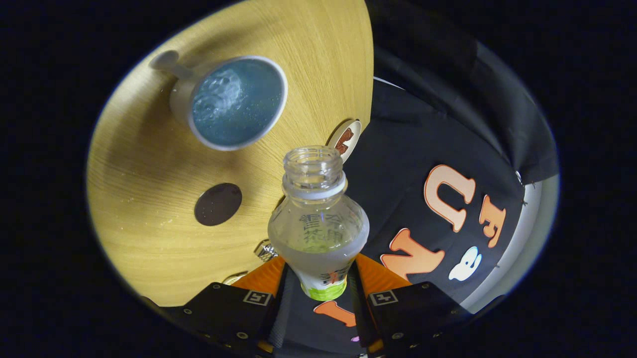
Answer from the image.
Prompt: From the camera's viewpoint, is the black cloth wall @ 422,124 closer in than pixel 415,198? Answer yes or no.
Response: No.

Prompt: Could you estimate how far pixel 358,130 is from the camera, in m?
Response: Its depth is about 0.548 m.

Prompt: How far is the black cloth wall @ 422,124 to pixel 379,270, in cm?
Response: Estimated: 96.2 cm.

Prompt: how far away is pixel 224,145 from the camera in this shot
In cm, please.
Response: About 8.8 cm from the camera.

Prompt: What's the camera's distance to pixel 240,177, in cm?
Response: Close to 23.6 cm.

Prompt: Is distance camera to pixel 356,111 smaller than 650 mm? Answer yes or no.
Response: Yes.

